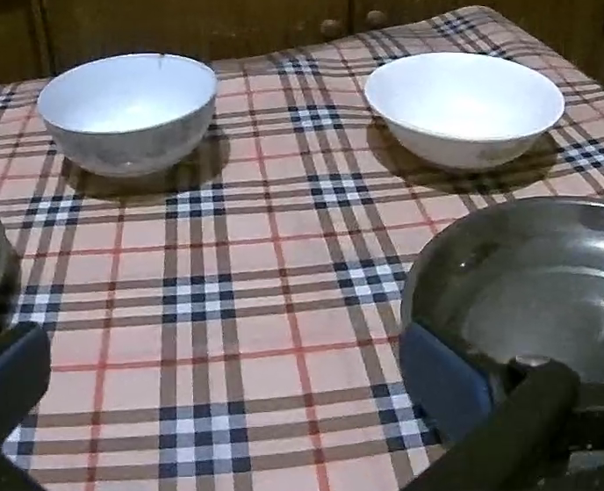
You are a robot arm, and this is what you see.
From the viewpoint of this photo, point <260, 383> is thirty-one centimetres away.
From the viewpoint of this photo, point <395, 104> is forty-eight centimetres away.
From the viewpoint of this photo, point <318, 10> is seventy-four centimetres away.
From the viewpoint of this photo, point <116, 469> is twenty-seven centimetres away.
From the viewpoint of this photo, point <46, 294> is thirty-six centimetres away.
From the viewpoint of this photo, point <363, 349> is thirty-three centimetres away.
